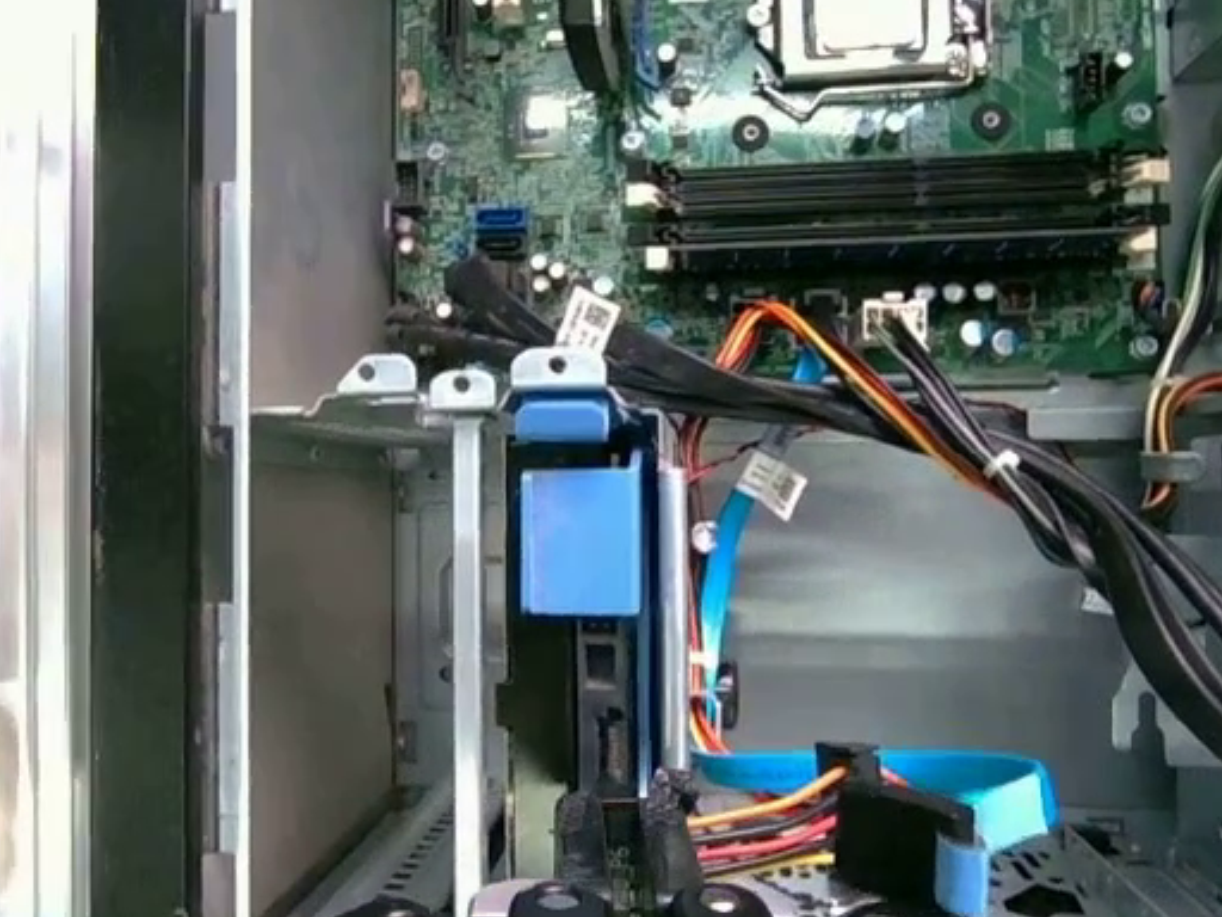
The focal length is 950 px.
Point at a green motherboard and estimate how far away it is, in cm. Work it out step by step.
Pixel: (1053, 65)
Endpoints: (397, 132), (1161, 132)
Size in pixels = 1161 − 397 = 764 px
Real size ≈ 24.6 cm
Depth = focal length × real size / size in pixels = 950 × 24.6 / 764 = 30.6 cm
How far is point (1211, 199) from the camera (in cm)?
28.3
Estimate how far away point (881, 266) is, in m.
0.296
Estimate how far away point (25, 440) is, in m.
0.364
